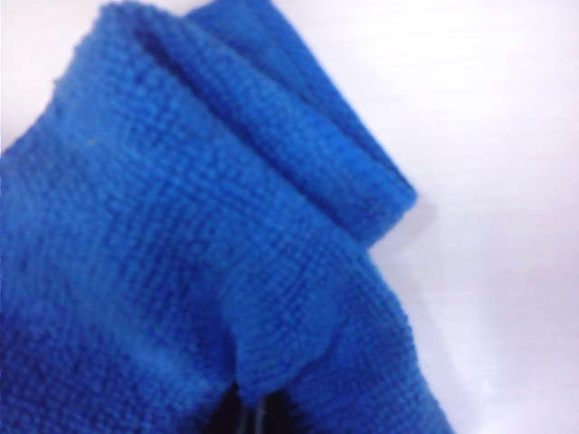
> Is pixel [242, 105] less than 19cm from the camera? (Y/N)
Y
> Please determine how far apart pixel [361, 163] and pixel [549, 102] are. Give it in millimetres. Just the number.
47
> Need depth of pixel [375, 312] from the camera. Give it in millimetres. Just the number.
93
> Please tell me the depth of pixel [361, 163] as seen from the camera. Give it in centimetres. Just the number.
9.6
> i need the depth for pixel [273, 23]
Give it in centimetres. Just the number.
9.5
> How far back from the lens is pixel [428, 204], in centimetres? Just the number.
10.2
